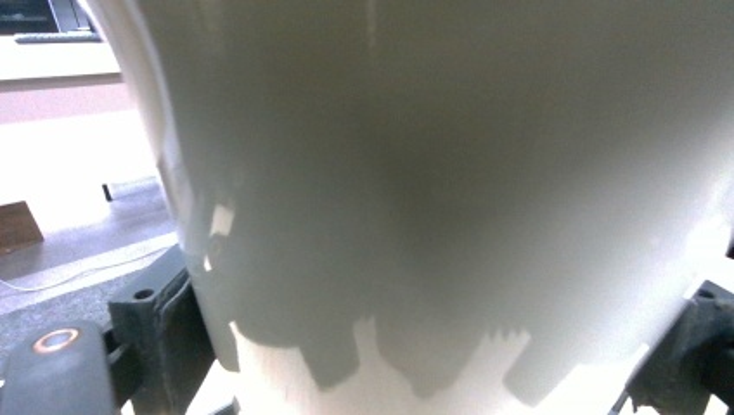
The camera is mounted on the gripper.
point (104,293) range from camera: 1.29 m
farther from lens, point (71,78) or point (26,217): Point (26,217)
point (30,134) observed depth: 1.06 m
